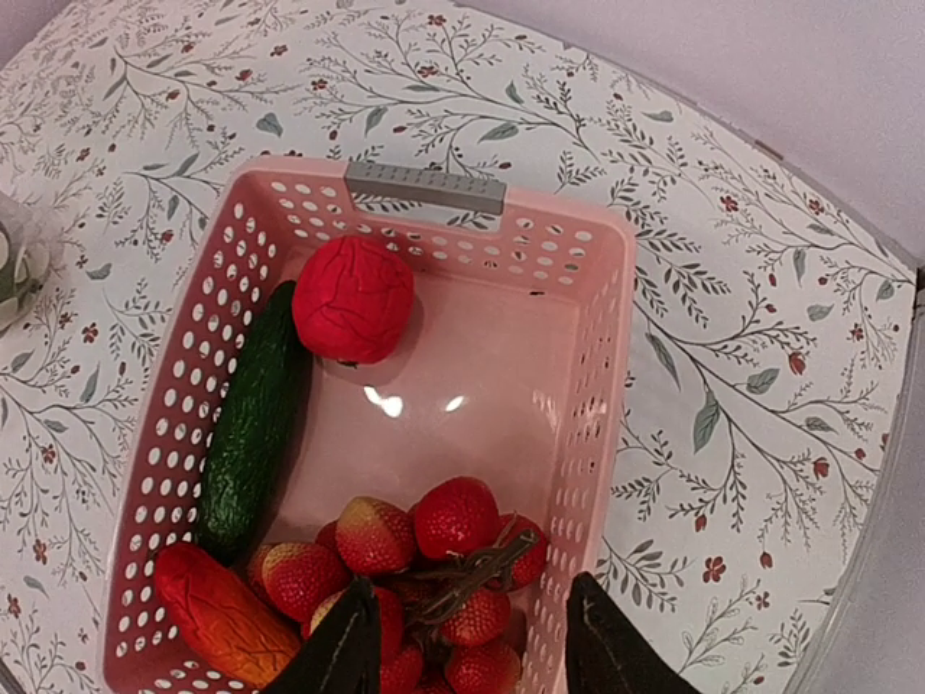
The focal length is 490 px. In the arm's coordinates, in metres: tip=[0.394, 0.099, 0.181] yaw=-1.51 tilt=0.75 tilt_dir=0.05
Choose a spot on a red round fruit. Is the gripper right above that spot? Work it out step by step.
Red round fruit: pixel (354, 289)
Going straight down, the gripper lands at: (467, 554)
Error right in the image ≈ -0.051 m
Error up in the image ≈ 0.117 m
Image right, in the arm's axes = (cos(yaw), sin(yaw)) = (cos(-1.51), sin(-1.51)) = (0.061, -0.998)
Image up, in the arm's axes = (-sin(yaw), cos(yaw)) = (0.998, 0.061)
Move = error right × image right + error up × image up = -0.051 × (0.061, -0.998) + 0.117 × (0.998, 0.061) = (0.114, 0.058) m
Target = tip + move = (0.394, 0.099) + (0.114, 0.058) = (0.508, 0.157) m
Distance to move = √(0.114² + 0.058²) = 0.128 m
Lined up (within 0.02 m)? 0.128 ≥ 0.02, so no
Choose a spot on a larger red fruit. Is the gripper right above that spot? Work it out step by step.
Larger red fruit: pixel (457, 521)
Going straight down, the gripper lands at: (467, 554)
Error right in the image ≈ -0.003 m
Error up in the image ≈ 0.012 m
Image right, in the arm's axes = (cos(yaw), sin(yaw)) = (cos(-1.51), sin(-1.51)) = (0.061, -0.998)
Image up, in the arm's axes = (-sin(yaw), cos(yaw)) = (0.998, 0.061)
Move = error right × image right + error up × image up = -0.003 × (0.061, -0.998) + 0.012 × (0.998, 0.061) = (0.012, 0.004) m
Target = tip + move = (0.394, 0.099) + (0.012, 0.004) = (0.406, 0.103) m
Distance to move = √(0.012² + 0.004²) = 0.013 m
Lined up (within 0.02 m)? 0.013 < 0.02, so yes
